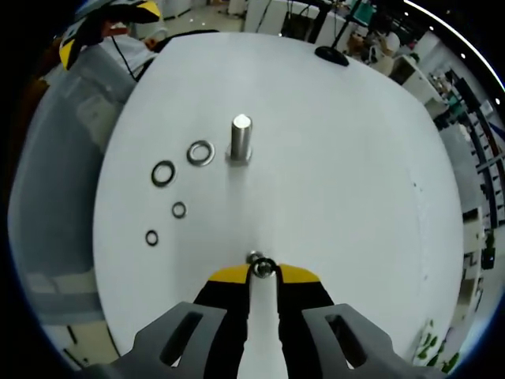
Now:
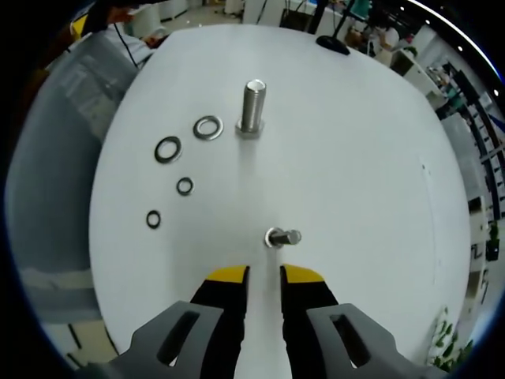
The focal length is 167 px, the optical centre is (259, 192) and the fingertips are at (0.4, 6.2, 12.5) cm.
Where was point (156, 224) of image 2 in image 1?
[154, 242]
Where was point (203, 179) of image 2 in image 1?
[196, 203]
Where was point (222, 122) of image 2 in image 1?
[213, 148]
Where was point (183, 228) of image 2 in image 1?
[178, 247]
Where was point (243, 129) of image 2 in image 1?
[233, 157]
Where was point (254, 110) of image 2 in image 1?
[242, 144]
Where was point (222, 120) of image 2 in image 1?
[214, 145]
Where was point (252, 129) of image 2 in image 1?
[241, 158]
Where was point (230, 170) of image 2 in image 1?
[219, 196]
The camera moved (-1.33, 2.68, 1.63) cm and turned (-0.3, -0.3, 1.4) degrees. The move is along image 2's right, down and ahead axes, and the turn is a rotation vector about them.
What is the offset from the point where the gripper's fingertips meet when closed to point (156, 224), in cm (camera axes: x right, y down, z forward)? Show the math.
Match in image 1: (154, 242)
Lens distortion: too large to triangulate
Depth ≈ 14.0 cm
Right of the camera ≈ -10.1 cm
Down from the camera ≈ 3.1 cm
From the fingertips = (right, down, depth) - fingertips = (-10.1, 3.1, 14.0) - (0.4, 6.2, 12.5) = (-10.5, -3.1, 1.5) cm
Would the fingertips close on that exact spot? no
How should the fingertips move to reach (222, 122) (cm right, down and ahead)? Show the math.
Match in image 1: (213, 148)
Lens distortion: too large to triangulate
Depth ≈ 18.1 cm
Right of the camera ≈ -4.3 cm
Down from the camera ≈ -8.2 cm
From the fingertips = (right, down, depth) - fingertips = (-4.3, -8.2, 18.1) - (0.4, 6.2, 12.5) = (-4.7, -14.4, 5.6) cm
Would the fingertips close on that exact spot? no
